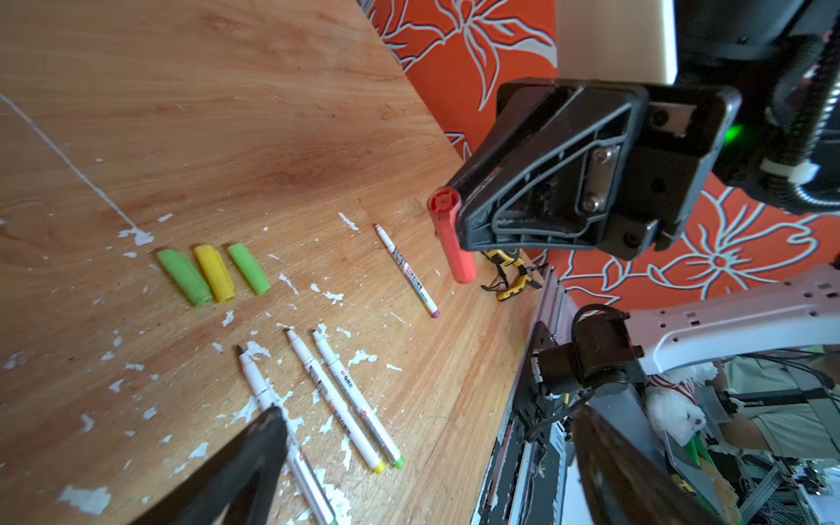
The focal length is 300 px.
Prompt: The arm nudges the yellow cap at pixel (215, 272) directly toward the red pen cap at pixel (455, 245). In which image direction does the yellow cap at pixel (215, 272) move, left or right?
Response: Right.

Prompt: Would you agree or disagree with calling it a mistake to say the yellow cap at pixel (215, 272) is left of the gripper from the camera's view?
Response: Disagree.

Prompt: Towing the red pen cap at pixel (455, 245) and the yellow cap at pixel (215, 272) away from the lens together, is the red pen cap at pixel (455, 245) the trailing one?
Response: Yes.

